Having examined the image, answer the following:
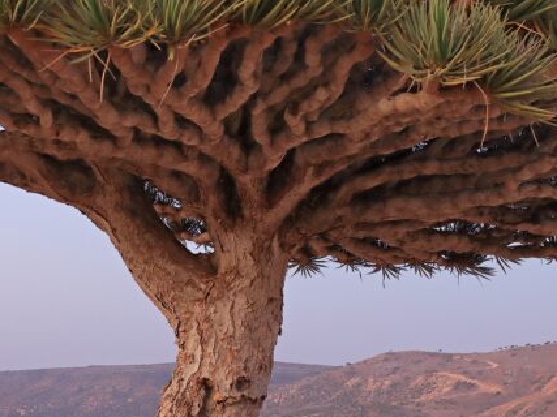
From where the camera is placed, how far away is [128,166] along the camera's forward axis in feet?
22.6

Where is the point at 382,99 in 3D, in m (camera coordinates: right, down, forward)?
(0.58, -0.61, 5.32)

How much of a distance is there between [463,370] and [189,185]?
39.6 metres

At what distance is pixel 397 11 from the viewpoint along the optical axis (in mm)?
4789

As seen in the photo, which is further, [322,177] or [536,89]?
[322,177]

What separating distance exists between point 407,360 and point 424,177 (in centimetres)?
4154

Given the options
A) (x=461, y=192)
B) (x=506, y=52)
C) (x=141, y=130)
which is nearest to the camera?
(x=506, y=52)

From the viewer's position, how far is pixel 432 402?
130 ft

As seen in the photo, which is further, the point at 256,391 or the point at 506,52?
the point at 256,391

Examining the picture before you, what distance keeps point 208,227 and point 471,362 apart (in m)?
41.1

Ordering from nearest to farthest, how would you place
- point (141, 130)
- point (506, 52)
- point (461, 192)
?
1. point (506, 52)
2. point (141, 130)
3. point (461, 192)

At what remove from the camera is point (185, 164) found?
6.03 meters

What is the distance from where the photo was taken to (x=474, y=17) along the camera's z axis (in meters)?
4.61

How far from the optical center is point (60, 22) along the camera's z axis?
14.4ft

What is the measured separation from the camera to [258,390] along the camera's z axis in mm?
6837

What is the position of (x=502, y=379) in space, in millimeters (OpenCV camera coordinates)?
(9792, 7513, 42358)

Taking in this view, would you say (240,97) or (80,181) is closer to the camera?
(240,97)

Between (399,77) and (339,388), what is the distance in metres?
38.4

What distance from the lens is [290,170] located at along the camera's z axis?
6.59 meters

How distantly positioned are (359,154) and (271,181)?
76 centimetres

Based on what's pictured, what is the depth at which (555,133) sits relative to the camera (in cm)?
650

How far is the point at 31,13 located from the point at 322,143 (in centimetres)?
231

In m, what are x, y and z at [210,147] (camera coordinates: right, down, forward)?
(-0.42, -0.38, 5.81)
